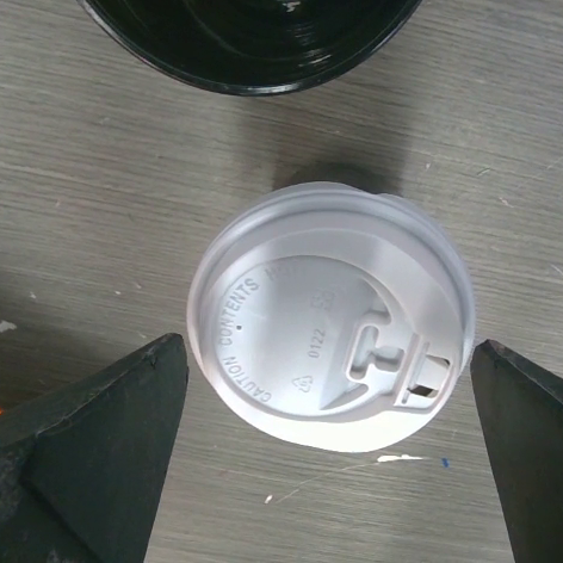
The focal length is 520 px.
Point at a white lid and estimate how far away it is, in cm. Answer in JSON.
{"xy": [332, 303], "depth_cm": 14.5}
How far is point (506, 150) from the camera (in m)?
0.228
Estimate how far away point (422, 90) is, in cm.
21.6
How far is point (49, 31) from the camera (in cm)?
20.8
